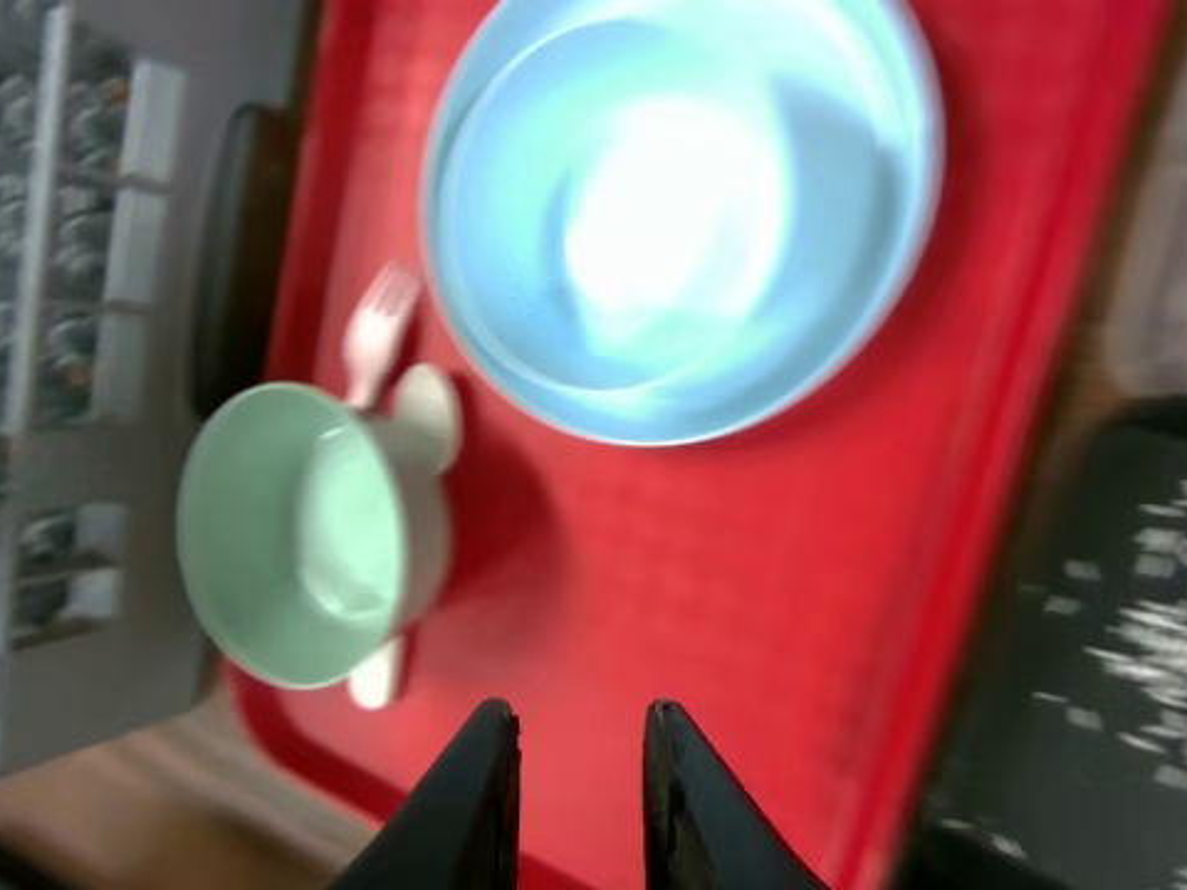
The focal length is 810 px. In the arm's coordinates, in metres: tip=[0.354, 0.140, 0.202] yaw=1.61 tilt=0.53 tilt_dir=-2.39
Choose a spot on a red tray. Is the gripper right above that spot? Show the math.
Red tray: pixel (743, 577)
Going straight down, the gripper lands at: (788, 520)
Offset right in the image ≈ -0.016 m
Offset up in the image ≈ -0.021 m
Image right, in the arm's axes = (cos(yaw), sin(yaw)) = (cos(1.61), sin(1.61)) = (-0.039, 0.999)
Image up, in the arm's axes = (-sin(yaw), cos(yaw)) = (-0.999, -0.039)
Move = offset right × image right + offset up × image up = -0.016 × (-0.039, 0.999) + (-0.021) × (-0.999, -0.039) = (0.022, -0.015) m
Goal = tip + move = (0.354, 0.140) + (0.022, -0.015) = (0.376, 0.125) m
Distance to move = √(0.022² + (-0.015)²) = 0.027 m
Lined up (within 0.02 m)? 0.027 ≥ 0.02, so no
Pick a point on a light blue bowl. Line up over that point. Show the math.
Light blue bowl: pixel (688, 144)
Going straight down, the gripper lands at: (788, 520)
Offset right in the image ≈ -0.036 m
Offset up in the image ≈ 0.136 m
Image right, in the arm's axes = (cos(yaw), sin(yaw)) = (cos(1.61), sin(1.61)) = (-0.039, 0.999)
Image up, in the arm's axes = (-sin(yaw), cos(yaw)) = (-0.999, -0.039)
Move = offset right × image right + offset up × image up = -0.036 × (-0.039, 0.999) + 0.136 × (-0.999, -0.039) = (-0.134, -0.041) m
Goal = tip + move = (0.354, 0.140) + (-0.134, -0.041) = (0.220, 0.099) m
Distance to move = √((-0.134)² + (-0.041)²) = 0.140 m
Lined up already (within 0.02 m)? 0.140 ≥ 0.02, so no
